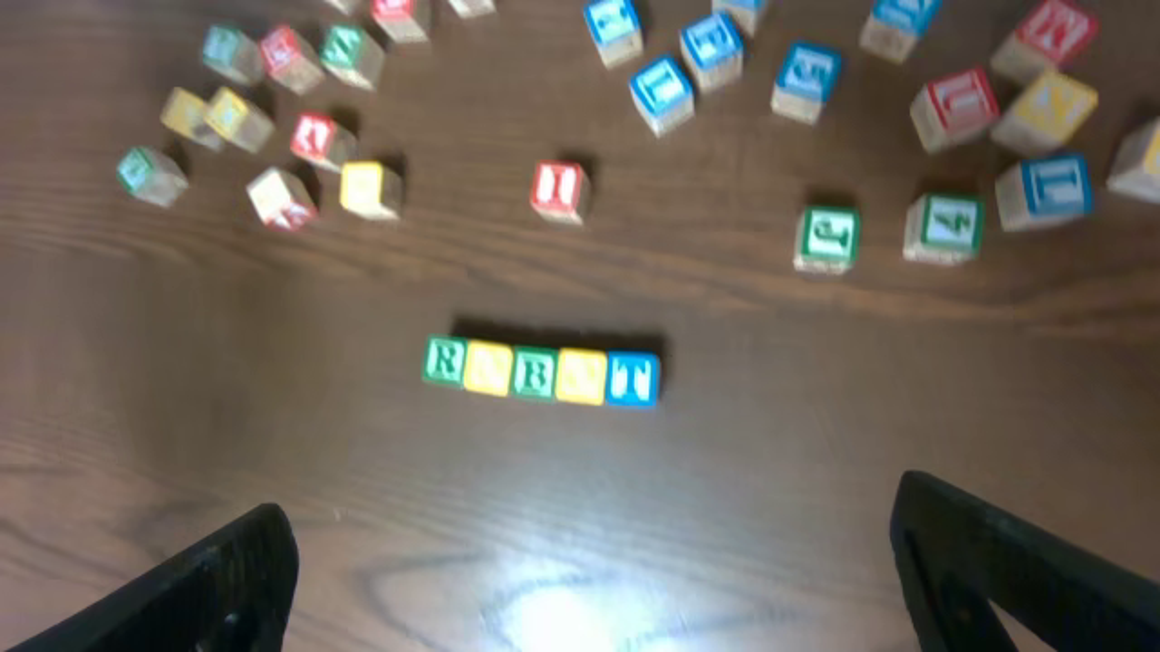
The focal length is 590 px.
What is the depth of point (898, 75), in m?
0.366
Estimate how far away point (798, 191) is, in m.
0.374
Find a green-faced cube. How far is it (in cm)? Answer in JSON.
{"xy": [827, 227], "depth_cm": 34.0}
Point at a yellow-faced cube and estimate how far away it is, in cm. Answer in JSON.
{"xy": [582, 377], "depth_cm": 36.3}
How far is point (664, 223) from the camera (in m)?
0.391
